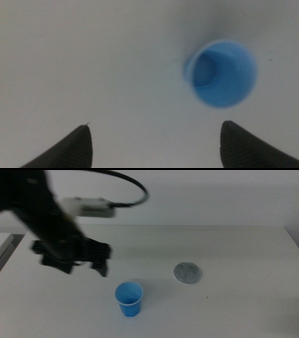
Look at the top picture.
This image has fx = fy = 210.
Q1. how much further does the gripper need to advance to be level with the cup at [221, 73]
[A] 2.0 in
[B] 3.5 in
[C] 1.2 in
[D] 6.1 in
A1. D

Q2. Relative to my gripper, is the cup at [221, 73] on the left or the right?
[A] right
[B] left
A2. A

